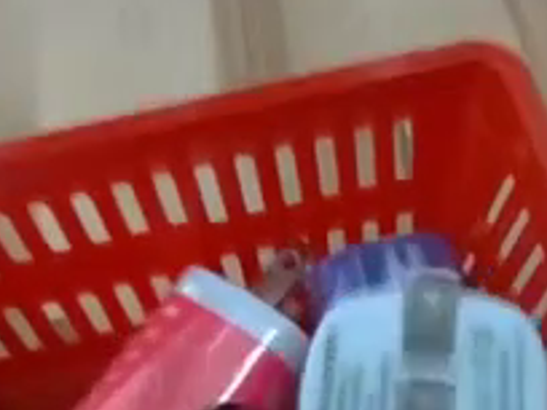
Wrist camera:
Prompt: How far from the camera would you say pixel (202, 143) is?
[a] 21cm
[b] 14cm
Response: b

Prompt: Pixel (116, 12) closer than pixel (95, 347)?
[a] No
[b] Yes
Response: a

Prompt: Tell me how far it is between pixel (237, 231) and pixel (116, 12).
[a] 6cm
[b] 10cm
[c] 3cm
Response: b

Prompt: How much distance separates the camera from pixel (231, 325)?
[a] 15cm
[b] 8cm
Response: a

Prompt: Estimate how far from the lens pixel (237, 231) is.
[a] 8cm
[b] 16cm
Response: b

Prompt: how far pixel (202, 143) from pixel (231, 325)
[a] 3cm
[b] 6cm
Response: a

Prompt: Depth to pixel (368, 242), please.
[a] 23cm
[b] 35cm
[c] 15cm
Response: c

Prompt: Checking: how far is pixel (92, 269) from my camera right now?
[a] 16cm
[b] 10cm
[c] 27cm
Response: a

